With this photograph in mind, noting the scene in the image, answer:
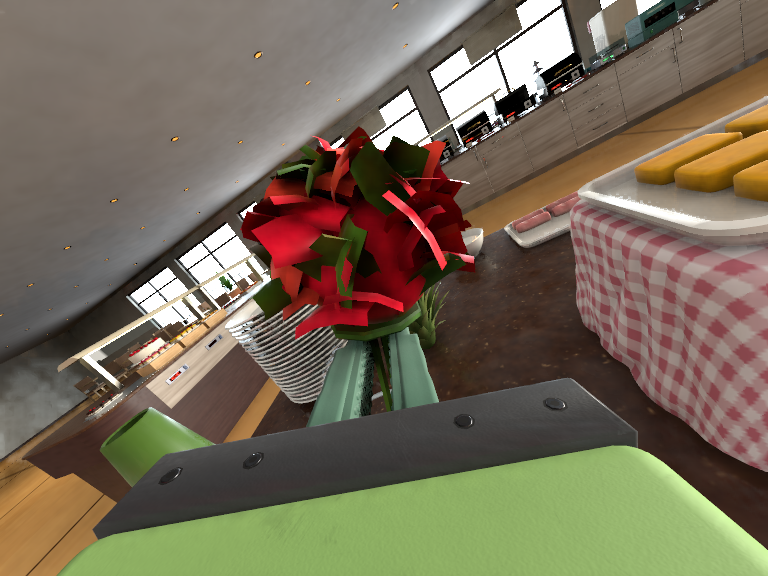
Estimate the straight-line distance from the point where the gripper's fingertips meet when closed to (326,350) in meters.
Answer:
0.32

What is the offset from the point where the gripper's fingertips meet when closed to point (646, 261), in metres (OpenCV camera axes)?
(0.184, -0.050, 0.006)

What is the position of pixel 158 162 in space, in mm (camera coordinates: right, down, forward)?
(-3237, -1801, 3902)

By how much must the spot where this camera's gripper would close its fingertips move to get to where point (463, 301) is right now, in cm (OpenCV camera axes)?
(16.2, -0.5, 36.5)

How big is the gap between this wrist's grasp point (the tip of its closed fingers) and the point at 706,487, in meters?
0.24

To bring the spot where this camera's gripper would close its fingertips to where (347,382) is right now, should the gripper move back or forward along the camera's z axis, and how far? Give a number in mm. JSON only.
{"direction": "back", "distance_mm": 73}

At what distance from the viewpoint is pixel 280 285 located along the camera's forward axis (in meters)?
0.13

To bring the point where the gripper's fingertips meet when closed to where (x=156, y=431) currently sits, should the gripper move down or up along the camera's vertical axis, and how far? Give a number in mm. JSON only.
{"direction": "down", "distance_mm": 94}

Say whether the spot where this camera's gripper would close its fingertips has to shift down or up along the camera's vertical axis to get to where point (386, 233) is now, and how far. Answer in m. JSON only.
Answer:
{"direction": "up", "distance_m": 0.056}

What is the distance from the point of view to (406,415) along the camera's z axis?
2.69 inches

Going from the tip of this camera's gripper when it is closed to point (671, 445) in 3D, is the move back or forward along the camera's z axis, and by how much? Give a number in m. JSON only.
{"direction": "forward", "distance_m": 0.026}

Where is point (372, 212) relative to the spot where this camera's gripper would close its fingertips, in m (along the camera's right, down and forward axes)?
(-0.003, -0.065, -0.063)

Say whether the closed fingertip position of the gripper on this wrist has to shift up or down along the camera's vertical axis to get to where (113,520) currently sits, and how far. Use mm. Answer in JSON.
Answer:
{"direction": "down", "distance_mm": 16}

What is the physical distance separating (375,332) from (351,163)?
0.08m

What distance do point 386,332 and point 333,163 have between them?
8.2cm

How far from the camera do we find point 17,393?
10701 mm

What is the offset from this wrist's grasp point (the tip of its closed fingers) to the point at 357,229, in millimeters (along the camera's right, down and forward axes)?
(-8, -53, -86)

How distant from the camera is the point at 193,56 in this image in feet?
8.42

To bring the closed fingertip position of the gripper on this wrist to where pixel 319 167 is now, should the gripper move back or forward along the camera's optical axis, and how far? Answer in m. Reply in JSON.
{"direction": "back", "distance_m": 0.070}

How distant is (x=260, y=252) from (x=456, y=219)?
3.77 inches
